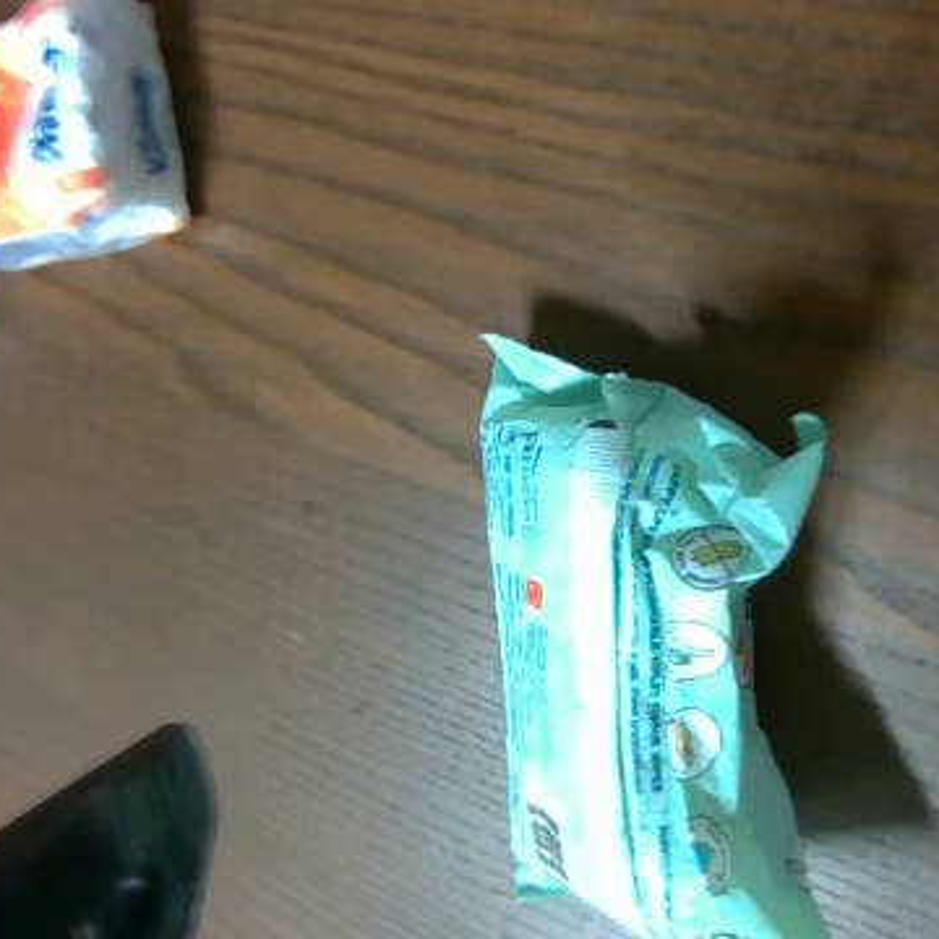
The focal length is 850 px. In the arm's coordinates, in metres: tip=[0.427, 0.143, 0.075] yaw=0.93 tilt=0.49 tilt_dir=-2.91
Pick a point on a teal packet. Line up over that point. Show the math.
Teal packet: at (645, 504)
Spot straight below the gripper: (685, 653)
Gap right in the picture ≈ -0.007 m
Gap up in the picture ≈ 0.024 m
Picture right, in the arm's axes = (cos(yaw), sin(yaw)) = (cos(0.93), sin(0.93)) = (0.598, 0.802)
Picture up, in the arm's axes = (-sin(yaw), cos(yaw)) = (-0.802, 0.598)
Move = gap right × picture right + gap up × picture up = -0.007 × (0.598, 0.802) + 0.024 × (-0.802, 0.598) = (-0.023, 0.009) m
Goal = tip + move = (0.427, 0.143) + (-0.023, 0.009) = (0.404, 0.152) m
Distance to move = √((-0.023)² + 0.009²) = 0.025 m
Lined up already (within 0.02 m)? 0.025 ≥ 0.02, so no
